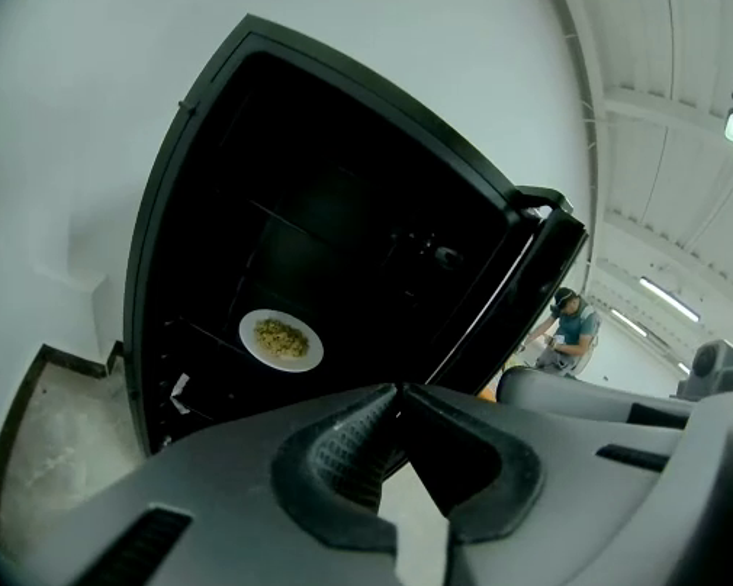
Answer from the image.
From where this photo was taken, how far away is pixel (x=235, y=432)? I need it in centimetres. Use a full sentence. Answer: The distance between the lens and pixel (x=235, y=432) is 6.3 cm.
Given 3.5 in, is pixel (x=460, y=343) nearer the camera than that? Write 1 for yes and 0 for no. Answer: 0
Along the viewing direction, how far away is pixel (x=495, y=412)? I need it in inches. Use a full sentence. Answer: From the viewpoint of this photo, pixel (x=495, y=412) is 2.7 in away.
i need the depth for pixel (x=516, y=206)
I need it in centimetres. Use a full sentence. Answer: The z-distance from the camera to pixel (x=516, y=206) is 19.3 cm.
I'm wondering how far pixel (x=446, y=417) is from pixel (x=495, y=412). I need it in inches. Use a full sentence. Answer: The segment joining pixel (x=495, y=412) and pixel (x=446, y=417) has a length of 0.7 in.
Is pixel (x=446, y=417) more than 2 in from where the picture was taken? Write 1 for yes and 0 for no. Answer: 1
